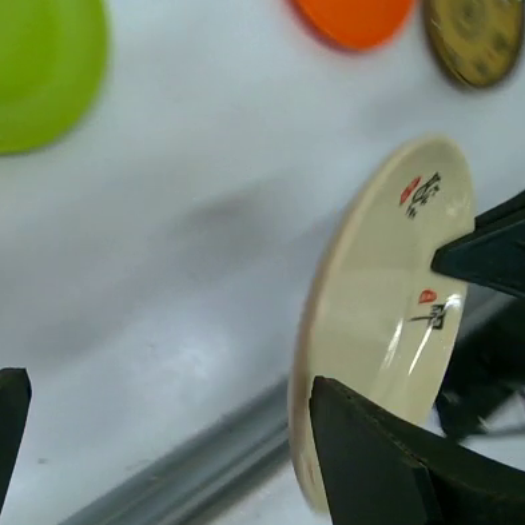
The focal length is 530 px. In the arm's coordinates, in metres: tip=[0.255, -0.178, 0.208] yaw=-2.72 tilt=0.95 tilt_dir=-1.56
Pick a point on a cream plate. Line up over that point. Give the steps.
Cream plate: at (388, 294)
Going straight down, the gripper lands at: (19, 340)
Error right in the picture ≈ 0.127 m
Error up in the picture ≈ 0.029 m
Picture right, in the arm's axes = (cos(yaw), sin(yaw)) = (cos(-2.72), sin(-2.72)) = (-0.912, -0.409)
Picture up, in the arm's axes = (-sin(yaw), cos(yaw)) = (0.409, -0.912)
Move = error right · picture right + error up · picture up = 0.127 · (-0.912, -0.409) + 0.029 · (0.409, -0.912) = (-0.104, -0.078) m
Target = tip + move = (0.255, -0.178) + (-0.104, -0.078) = (0.151, -0.256) m
Distance to move = √((-0.104)² + (-0.078)²) = 0.130 m
Lined up before moving (within 0.02 m)? 0.130 ≥ 0.02, so no
